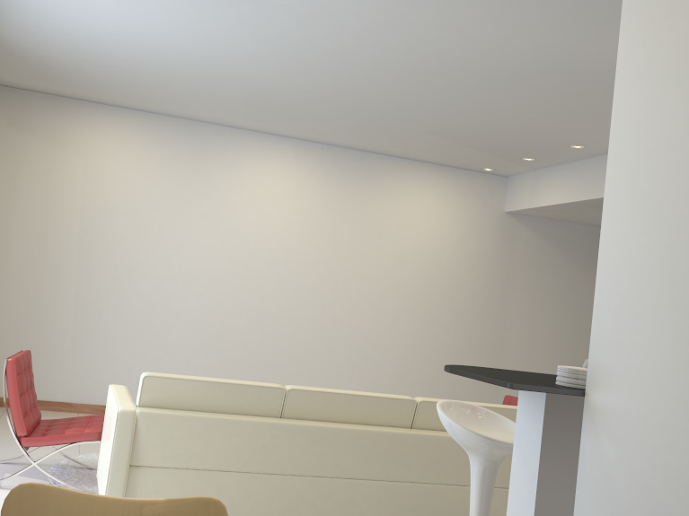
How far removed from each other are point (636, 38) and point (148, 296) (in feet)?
21.2

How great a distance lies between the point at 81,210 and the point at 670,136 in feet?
22.0

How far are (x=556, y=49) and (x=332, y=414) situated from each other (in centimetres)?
272

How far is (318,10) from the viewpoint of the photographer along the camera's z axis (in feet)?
16.1

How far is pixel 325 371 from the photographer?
8862mm

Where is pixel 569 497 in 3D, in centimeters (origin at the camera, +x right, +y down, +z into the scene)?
(86, 92, 313)

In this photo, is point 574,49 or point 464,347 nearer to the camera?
point 574,49

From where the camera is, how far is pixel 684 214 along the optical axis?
233 cm

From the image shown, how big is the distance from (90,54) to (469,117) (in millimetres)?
3285

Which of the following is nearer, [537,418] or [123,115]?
[537,418]

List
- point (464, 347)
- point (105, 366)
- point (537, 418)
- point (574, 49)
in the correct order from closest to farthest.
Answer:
point (537, 418), point (574, 49), point (105, 366), point (464, 347)

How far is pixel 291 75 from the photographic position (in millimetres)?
6392

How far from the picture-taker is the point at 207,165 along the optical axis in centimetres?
847

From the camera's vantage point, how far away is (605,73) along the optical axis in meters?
5.52

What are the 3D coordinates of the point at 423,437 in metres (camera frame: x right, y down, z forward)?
(0.45, 1.02, 4.55)

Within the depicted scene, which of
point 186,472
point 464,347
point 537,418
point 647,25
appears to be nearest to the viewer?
point 647,25

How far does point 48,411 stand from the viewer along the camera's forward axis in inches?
309

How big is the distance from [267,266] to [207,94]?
2.15m

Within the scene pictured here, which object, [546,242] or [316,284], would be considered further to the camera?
[546,242]

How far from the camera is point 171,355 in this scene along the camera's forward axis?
8.31 m

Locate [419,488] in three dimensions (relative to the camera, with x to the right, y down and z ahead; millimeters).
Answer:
(424, 1319, 4597)

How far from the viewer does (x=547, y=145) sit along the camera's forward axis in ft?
25.7

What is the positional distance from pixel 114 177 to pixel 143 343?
176 cm
